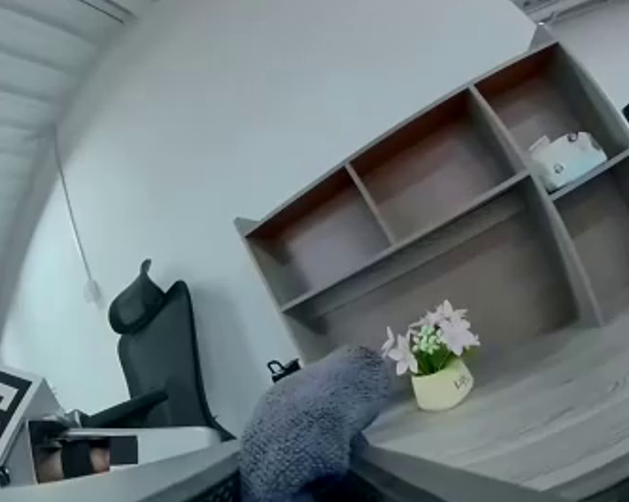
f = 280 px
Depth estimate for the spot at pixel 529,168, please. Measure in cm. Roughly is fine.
48 centimetres
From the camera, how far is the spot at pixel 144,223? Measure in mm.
1041 millimetres
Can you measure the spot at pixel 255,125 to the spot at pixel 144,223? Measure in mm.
592 millimetres
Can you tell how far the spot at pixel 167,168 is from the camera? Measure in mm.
994 millimetres
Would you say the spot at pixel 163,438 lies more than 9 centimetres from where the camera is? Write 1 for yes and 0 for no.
1
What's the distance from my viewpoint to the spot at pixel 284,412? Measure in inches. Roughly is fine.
3 inches
